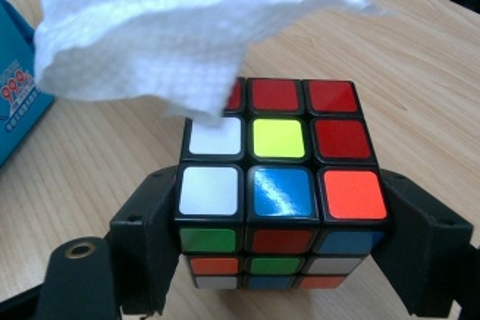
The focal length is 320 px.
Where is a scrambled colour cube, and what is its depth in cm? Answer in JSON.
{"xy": [276, 169], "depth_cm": 8.0}
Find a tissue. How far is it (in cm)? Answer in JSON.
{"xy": [173, 50], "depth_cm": 7.8}
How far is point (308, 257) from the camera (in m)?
0.09
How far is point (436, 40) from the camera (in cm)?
28.3
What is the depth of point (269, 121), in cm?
8.9
